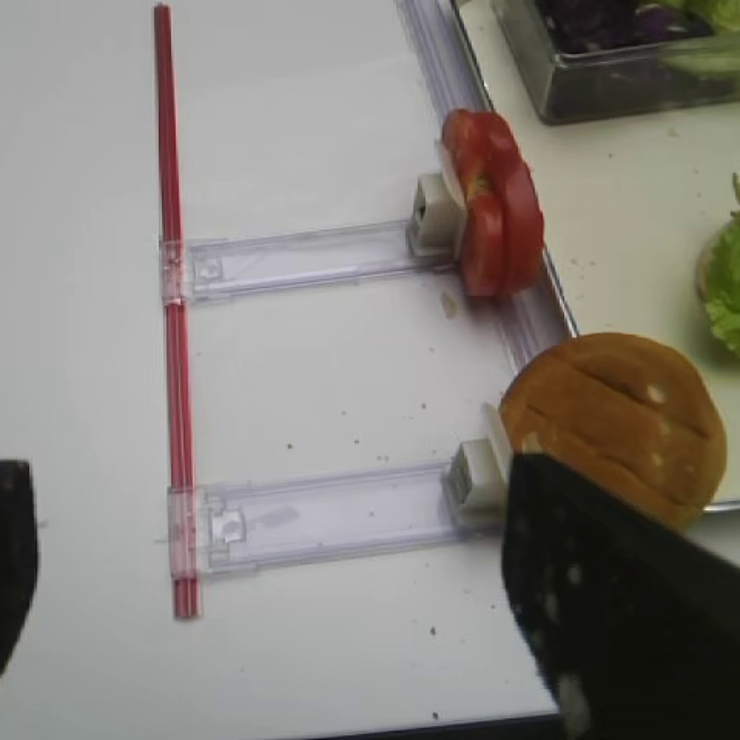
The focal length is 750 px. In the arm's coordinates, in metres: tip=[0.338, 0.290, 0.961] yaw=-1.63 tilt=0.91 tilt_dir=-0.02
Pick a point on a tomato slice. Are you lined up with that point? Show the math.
Tomato slice: pixel (481, 258)
Where the gripper would land if it went straight down: (286, 672)
Offset right in the picture ≈ 0.092 m
Offset up in the picture ≈ 0.163 m
Picture right, in the arm's axes = (cos(yaw), sin(yaw)) = (cos(-1.63), sin(-1.63)) = (-0.059, -0.998)
Picture up, in the arm's axes = (-sin(yaw), cos(yaw)) = (0.998, -0.059)
Move = offset right × picture right + offset up × picture up = 0.092 × (-0.059, -0.998) + 0.163 × (0.998, -0.059) = (0.157, -0.101) m
Goal = tip + move = (0.338, 0.290) + (0.157, -0.101) = (0.495, 0.189) m
Length of the move = √(0.157² + (-0.101)²) = 0.187 m
Lined up (within 0.02 m)? 0.187 ≥ 0.02, so no
